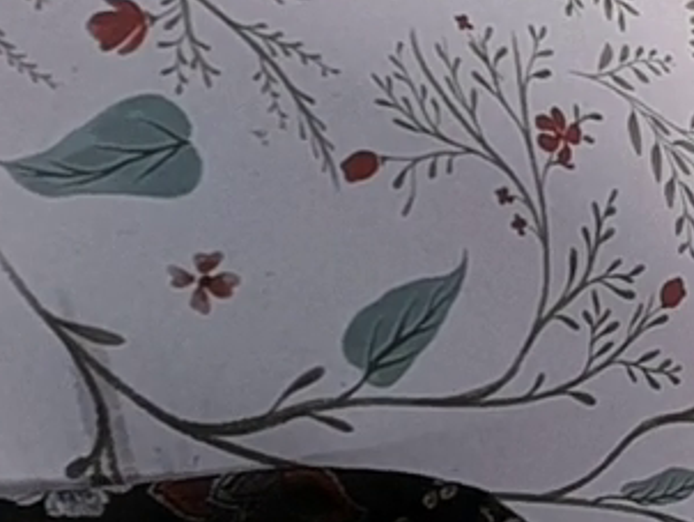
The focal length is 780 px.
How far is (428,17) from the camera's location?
0.163 metres

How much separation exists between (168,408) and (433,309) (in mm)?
54

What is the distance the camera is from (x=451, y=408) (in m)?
0.147

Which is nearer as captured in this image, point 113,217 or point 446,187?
point 113,217

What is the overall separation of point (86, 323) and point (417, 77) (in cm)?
8.2

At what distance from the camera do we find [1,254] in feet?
0.392

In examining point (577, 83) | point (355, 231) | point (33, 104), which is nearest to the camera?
point (33, 104)

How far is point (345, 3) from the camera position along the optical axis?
0.155 m

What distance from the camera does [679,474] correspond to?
0.555 feet

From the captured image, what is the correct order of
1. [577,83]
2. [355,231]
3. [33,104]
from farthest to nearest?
[577,83], [355,231], [33,104]

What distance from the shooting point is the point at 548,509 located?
15.2 cm

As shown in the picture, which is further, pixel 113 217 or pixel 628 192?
pixel 628 192

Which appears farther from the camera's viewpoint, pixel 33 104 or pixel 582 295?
pixel 582 295

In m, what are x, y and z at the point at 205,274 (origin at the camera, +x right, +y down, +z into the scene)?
(-0.024, 0.002, 0.133)

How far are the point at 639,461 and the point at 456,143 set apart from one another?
0.268ft

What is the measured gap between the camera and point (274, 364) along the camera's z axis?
0.135m

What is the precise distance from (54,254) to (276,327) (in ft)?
0.133

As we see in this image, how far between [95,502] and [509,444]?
8.1cm

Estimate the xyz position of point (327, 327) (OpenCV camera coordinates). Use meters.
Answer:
(-0.004, 0.012, 0.140)

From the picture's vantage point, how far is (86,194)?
12.7cm

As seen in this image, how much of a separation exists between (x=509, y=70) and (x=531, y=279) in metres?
0.047

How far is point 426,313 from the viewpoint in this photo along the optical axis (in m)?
0.149

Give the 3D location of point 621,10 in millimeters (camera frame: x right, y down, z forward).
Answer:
(71, -67, 190)
